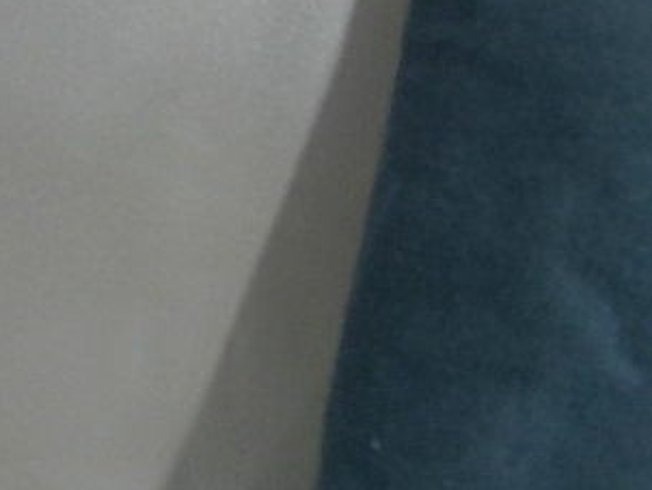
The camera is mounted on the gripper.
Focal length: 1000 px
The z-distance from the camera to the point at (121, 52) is 138 millimetres.
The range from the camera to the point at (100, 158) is 141 millimetres.
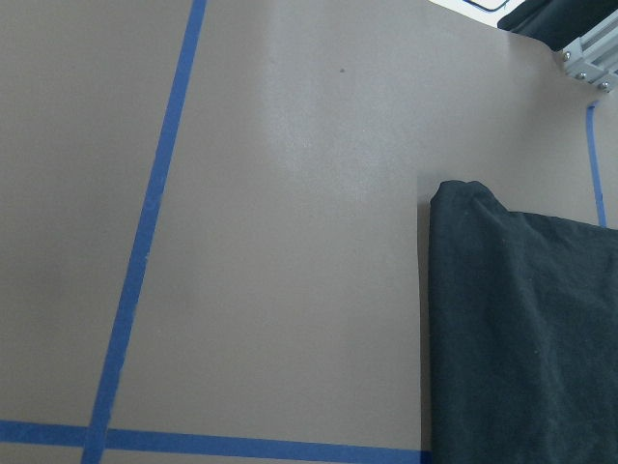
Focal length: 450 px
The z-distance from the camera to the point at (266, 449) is 262 millimetres.
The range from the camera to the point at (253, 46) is 345 millimetres.
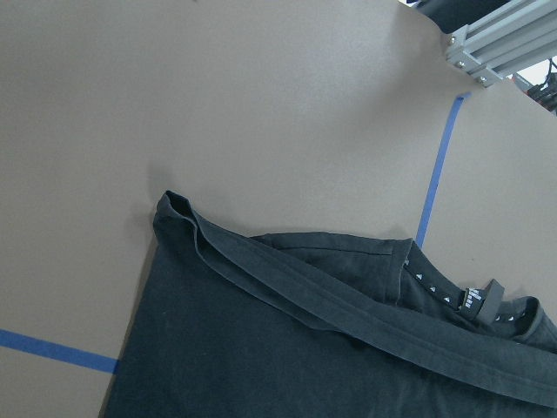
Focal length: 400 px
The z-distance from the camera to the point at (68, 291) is 278 millimetres.
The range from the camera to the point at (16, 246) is 268 millimetres.
